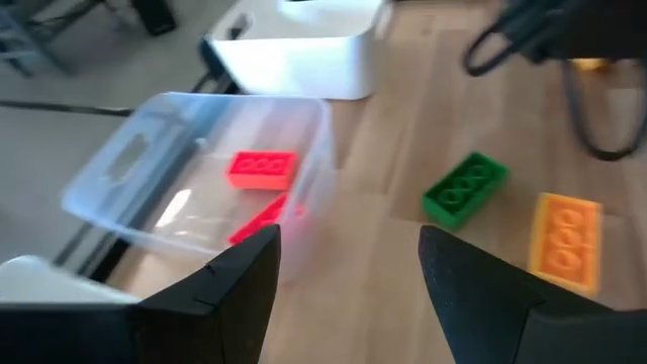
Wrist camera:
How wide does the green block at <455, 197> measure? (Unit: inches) roughly 1.3 in
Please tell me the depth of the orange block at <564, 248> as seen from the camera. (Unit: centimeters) Maybe 20.7 cm.
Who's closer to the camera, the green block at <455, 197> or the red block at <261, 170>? That would be the green block.
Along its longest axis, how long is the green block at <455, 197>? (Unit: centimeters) Looks like 6.6 cm.
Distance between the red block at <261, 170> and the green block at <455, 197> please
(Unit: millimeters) They're about 171 mm apart.
